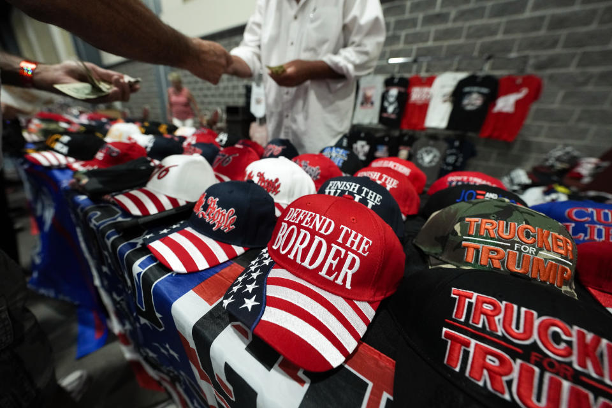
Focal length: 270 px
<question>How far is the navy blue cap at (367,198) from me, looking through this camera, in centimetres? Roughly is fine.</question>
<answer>48cm</answer>
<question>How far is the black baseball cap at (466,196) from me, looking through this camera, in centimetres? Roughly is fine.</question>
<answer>52cm</answer>
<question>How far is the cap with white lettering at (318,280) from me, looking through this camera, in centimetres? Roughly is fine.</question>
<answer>35cm</answer>
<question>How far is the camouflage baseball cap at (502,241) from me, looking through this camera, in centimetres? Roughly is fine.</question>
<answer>37cm</answer>
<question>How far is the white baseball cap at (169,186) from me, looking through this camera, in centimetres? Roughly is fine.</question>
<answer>56cm</answer>
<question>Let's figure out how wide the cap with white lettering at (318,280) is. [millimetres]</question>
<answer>166mm</answer>
